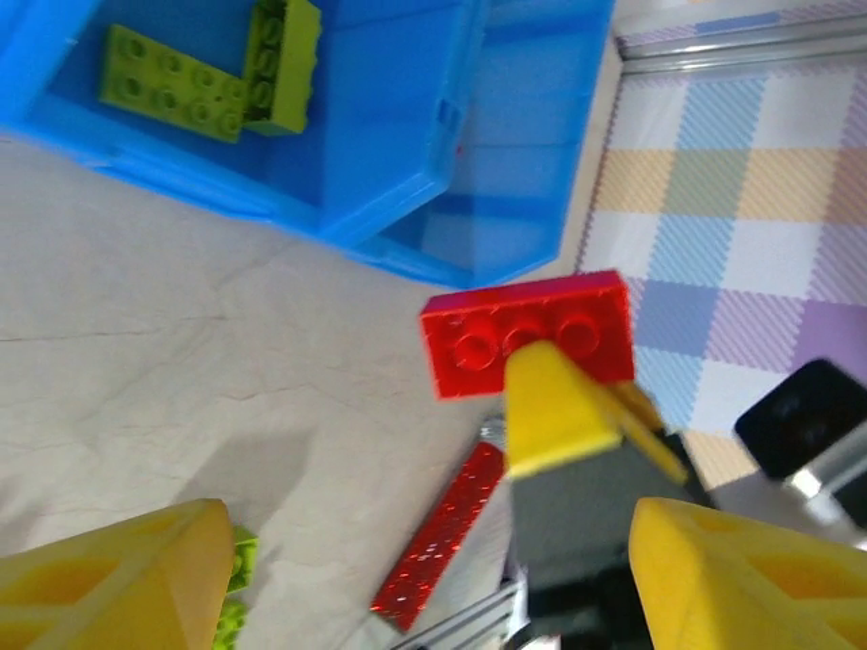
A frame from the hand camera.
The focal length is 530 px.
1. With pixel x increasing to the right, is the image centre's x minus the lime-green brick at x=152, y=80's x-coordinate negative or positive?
Positive.
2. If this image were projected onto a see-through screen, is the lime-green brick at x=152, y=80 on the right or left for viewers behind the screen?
Right.
